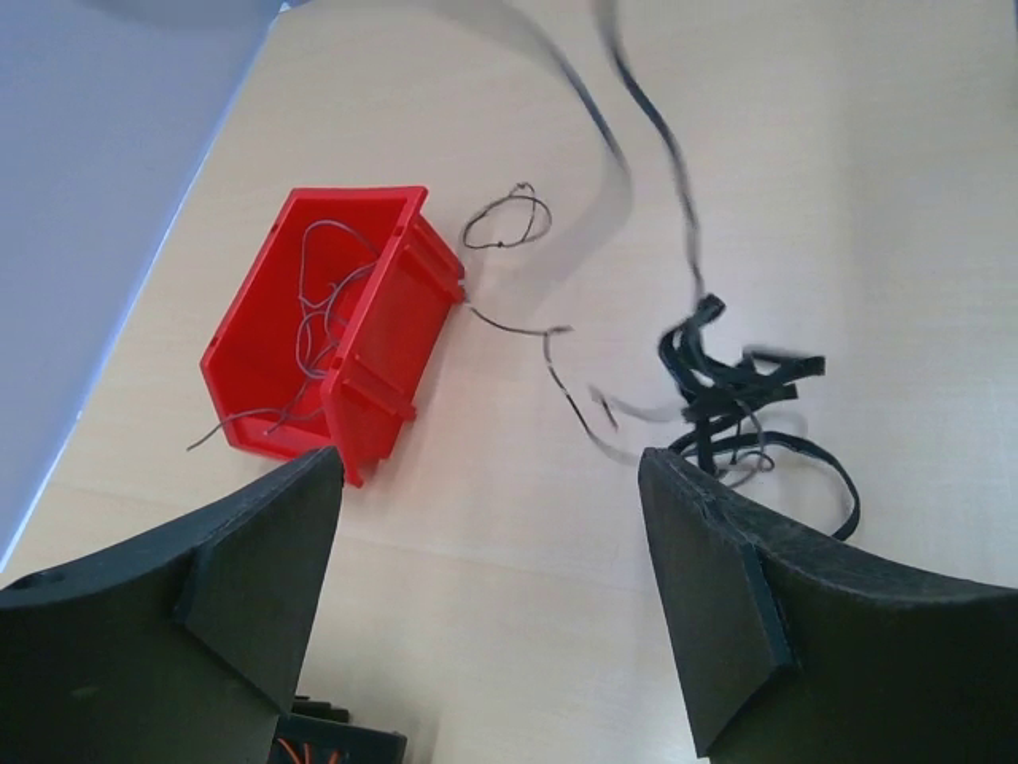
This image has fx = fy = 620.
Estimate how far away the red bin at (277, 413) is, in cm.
38.8
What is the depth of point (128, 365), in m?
0.563
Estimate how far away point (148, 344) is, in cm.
56.4
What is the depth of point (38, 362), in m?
0.539
